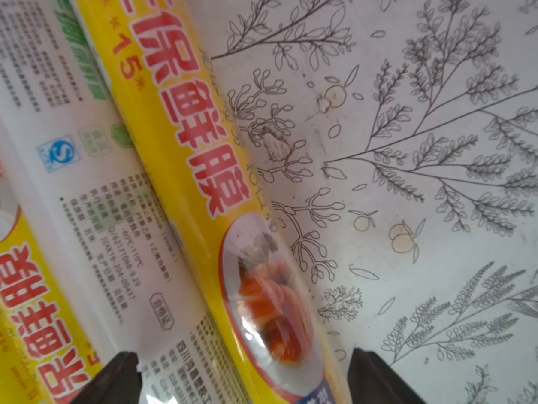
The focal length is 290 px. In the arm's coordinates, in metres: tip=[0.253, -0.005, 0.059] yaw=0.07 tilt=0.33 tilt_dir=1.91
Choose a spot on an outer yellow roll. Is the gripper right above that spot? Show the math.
Outer yellow roll: pixel (237, 230)
Where the gripper would land: (248, 344)
Offset right in the image ≈ -0.004 m
Offset up in the image ≈ 0.040 m
Image right, in the arm's axes = (cos(yaw), sin(yaw)) = (cos(0.07), sin(0.07)) = (0.998, 0.070)
Image up, in the arm's axes = (-sin(yaw), cos(yaw)) = (-0.070, 0.998)
Move = offset right × image right + offset up × image up = -0.004 × (0.998, 0.070) + 0.040 × (-0.070, 0.998) = (-0.007, 0.040) m
Goal = tip + move = (0.253, -0.005) + (-0.007, 0.040) = (0.246, 0.035) m
Distance to move = √((-0.007)² + 0.040²) = 0.041 m
Lined up (within 0.02 m)? 0.041 ≥ 0.02, so no
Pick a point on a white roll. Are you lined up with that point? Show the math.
White roll: pixel (85, 204)
Where the gripper would land: (248, 344)
Offset right in the image ≈ -0.058 m
Offset up in the image ≈ 0.050 m
Image right, in the arm's axes = (cos(yaw), sin(yaw)) = (cos(0.07), sin(0.07)) = (0.998, 0.070)
Image up, in the arm's axes = (-sin(yaw), cos(yaw)) = (-0.070, 0.998)
Move = offset right × image right + offset up × image up = -0.058 × (0.998, 0.070) + 0.050 × (-0.070, 0.998) = (-0.061, 0.046) m
Goal = tip + move = (0.253, -0.005) + (-0.061, 0.046) = (0.192, 0.041) m
Distance to move = √((-0.061)² + 0.046²) = 0.076 m
Lined up (within 0.02 m)? 0.076 ≥ 0.02, so no
